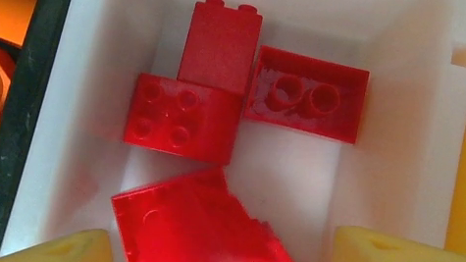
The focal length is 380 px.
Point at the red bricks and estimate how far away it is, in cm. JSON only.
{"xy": [185, 120], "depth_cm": 16.3}
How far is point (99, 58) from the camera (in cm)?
11.7
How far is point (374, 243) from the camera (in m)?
0.080
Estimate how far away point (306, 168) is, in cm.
18.2
